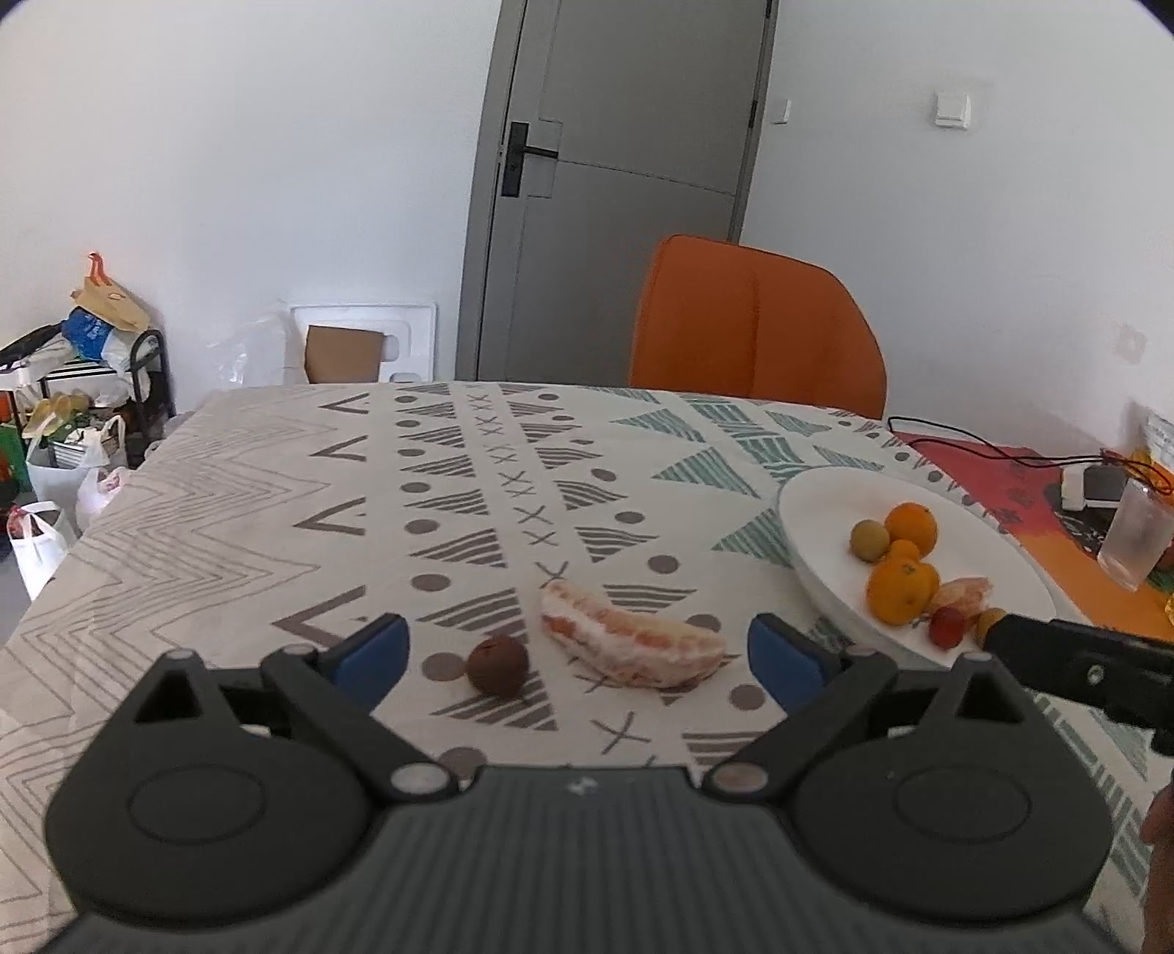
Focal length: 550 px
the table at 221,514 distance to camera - 27.0cm
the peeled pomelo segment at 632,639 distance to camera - 22.0cm
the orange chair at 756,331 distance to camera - 82.8cm
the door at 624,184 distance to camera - 149.8cm
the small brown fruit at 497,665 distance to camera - 20.1cm
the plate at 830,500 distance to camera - 33.7cm
